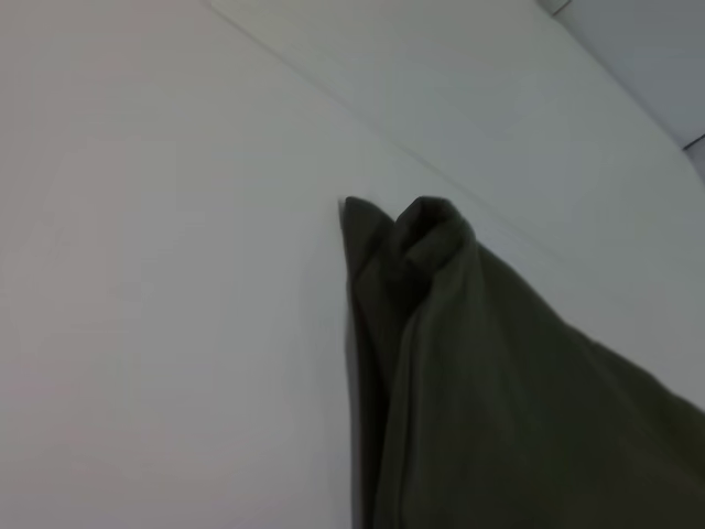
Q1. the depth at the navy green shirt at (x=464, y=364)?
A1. 0.304 metres

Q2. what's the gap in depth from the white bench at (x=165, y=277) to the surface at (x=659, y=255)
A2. 0.455 metres

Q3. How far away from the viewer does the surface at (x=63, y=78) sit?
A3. 0.235 metres

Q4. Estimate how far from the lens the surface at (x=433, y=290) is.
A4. 0.307 metres

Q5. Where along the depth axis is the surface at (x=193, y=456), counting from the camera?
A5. 0.193 metres

